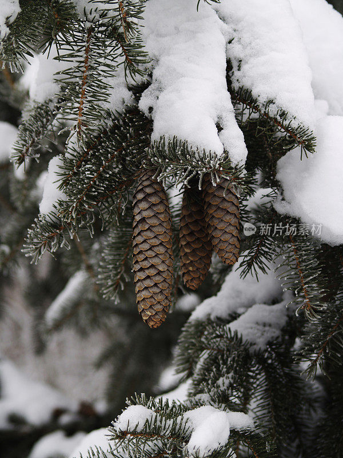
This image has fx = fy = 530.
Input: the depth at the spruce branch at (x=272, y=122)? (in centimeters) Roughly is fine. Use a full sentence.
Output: Measured from the camera, the spruce branch at (x=272, y=122) is 45cm away.
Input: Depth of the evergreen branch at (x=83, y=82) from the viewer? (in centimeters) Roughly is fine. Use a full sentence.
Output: The distance from the camera to the evergreen branch at (x=83, y=82) is 42cm.
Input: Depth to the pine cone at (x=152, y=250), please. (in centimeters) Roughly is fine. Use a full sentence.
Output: The distance from the camera to the pine cone at (x=152, y=250) is 43cm.
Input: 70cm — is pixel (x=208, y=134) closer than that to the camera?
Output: Yes
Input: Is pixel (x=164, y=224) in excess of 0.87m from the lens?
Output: No
